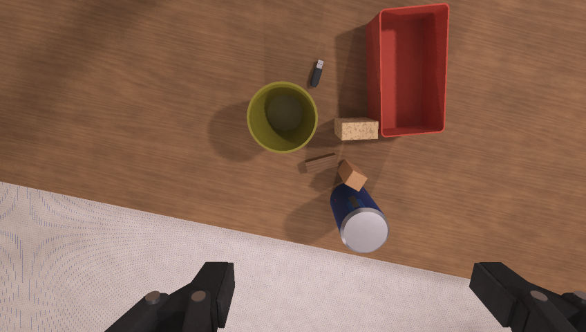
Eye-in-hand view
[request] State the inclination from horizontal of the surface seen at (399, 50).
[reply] around 0°
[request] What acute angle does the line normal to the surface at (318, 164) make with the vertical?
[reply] around 0°
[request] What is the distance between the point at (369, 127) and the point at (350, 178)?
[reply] around 76 mm
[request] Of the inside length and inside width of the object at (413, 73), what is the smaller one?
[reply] around 83 mm
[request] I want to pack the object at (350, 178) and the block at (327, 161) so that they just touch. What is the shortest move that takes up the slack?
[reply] around 8 mm
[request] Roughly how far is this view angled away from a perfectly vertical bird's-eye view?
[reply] around 14°
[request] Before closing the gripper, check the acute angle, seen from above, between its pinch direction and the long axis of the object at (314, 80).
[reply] around 74°
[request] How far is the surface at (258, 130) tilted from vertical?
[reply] around 7°
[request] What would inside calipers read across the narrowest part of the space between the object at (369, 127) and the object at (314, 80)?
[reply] around 57 mm
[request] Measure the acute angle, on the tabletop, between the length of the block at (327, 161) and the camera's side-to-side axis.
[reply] around 15°
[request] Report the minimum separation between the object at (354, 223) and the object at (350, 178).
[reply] around 7 mm
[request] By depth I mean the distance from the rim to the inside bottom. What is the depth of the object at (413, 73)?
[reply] around 71 mm
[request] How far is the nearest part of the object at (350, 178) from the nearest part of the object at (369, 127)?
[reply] around 44 mm
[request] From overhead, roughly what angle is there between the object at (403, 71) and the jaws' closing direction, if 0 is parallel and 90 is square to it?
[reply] around 84°
